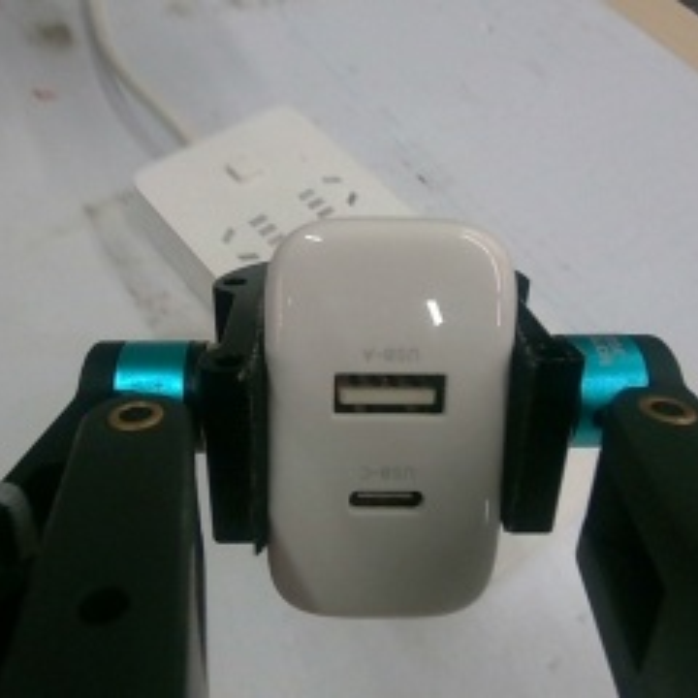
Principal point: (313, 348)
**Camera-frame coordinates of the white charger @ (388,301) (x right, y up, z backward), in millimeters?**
(11, 7, -90)

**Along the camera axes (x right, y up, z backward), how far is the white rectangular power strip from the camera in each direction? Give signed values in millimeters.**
(-20, 71, -267)

